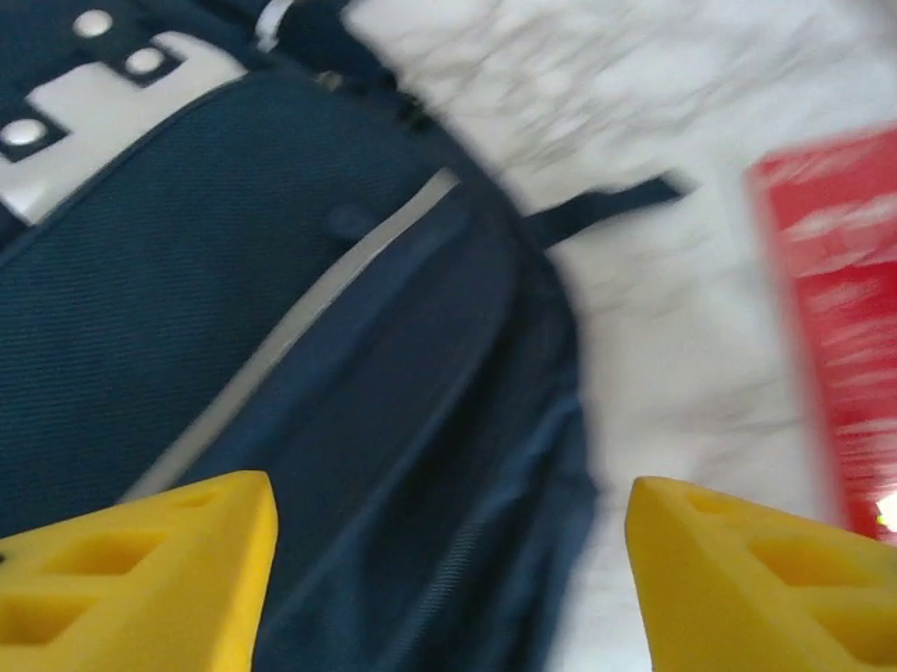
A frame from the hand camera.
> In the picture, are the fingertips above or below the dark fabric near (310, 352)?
In the picture, the fingertips are below the dark fabric near (310, 352).
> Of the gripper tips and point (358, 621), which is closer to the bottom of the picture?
Point (358, 621) is nearer the bottom of the picture than the gripper tips.
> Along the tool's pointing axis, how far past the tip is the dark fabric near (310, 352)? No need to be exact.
9 cm.
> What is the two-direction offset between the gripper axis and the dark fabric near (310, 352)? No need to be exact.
Move 5 cm left and 2 cm down.
